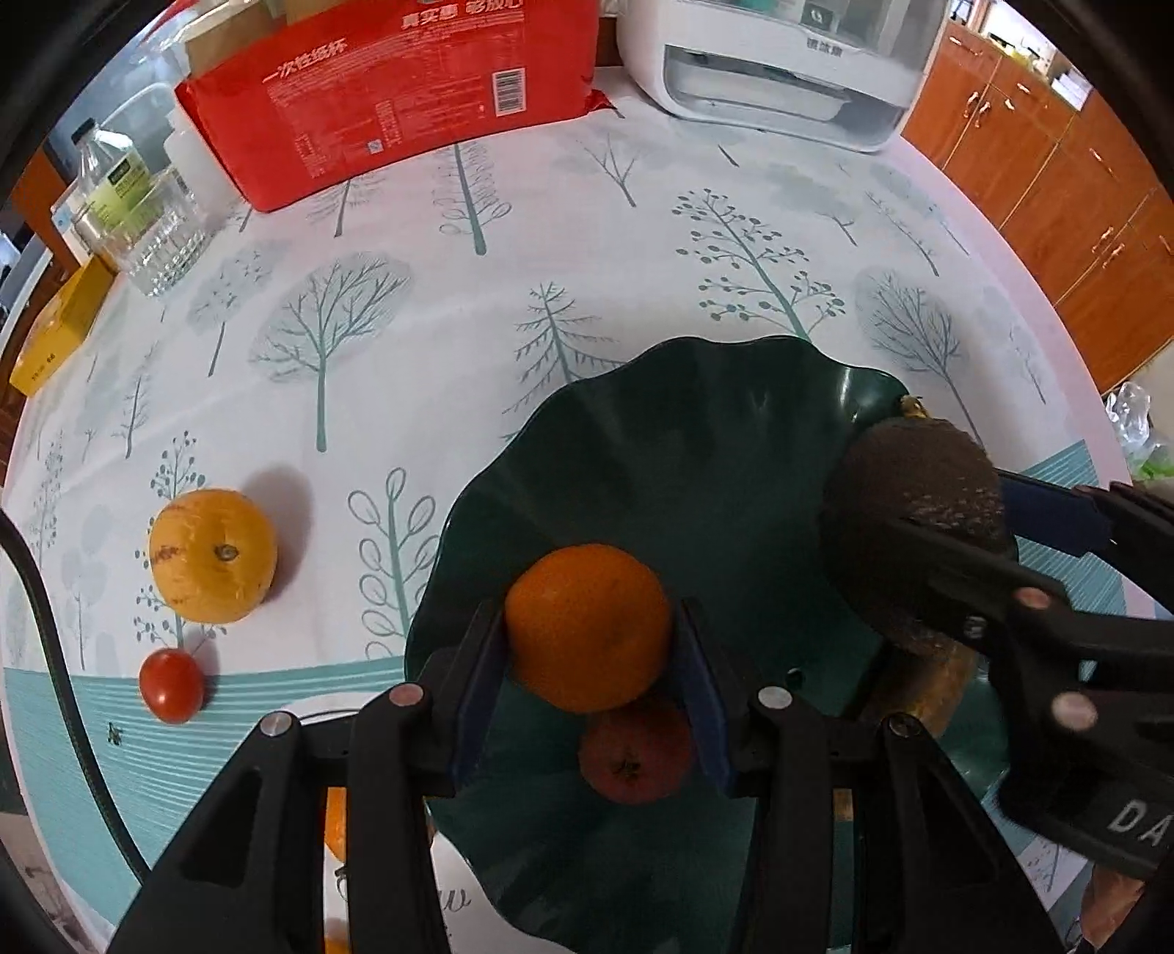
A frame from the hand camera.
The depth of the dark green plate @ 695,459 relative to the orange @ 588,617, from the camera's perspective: farther.
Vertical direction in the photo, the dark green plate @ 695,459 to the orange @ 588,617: down.
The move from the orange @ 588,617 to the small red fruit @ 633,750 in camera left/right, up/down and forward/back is 0.012 m right, 0.040 m down and 0.007 m forward.
